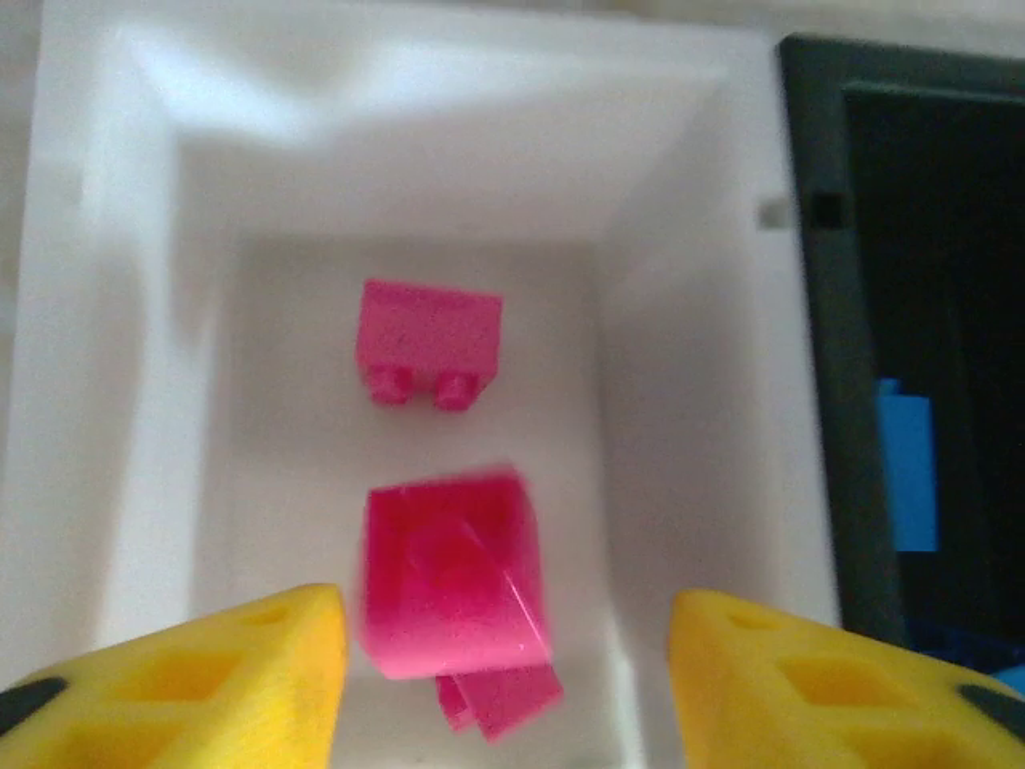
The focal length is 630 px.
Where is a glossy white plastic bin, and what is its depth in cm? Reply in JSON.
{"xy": [244, 159], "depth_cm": 13.3}
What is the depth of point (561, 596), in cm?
16.9
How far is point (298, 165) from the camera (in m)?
0.138
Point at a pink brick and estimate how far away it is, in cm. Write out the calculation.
Location: (428, 340)
Opposite edges: (357, 339), (497, 354)
Apparent size = √((497 - 357)² + (354 - 339)²) = 141 px
Physical size ≈ 3.3 cm
Depth = focal length × physical size / apparent size = 630 × 3.3 / 141 = 14.7 cm
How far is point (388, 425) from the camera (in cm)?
16.7
